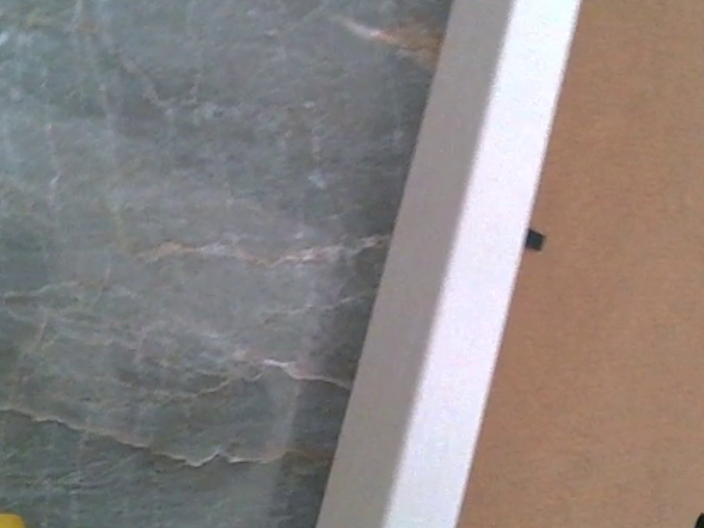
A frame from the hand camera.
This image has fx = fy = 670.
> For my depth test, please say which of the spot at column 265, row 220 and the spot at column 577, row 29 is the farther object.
The more distant is the spot at column 577, row 29.
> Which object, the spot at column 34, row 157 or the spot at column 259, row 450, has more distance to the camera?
That would be the spot at column 259, row 450.
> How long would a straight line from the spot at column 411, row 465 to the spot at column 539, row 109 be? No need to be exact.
Best guess: 78 mm.
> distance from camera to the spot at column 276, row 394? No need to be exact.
Around 145 mm.
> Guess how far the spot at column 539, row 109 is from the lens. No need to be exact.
About 143 mm.
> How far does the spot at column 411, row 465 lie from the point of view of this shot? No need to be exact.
Looks like 129 mm.
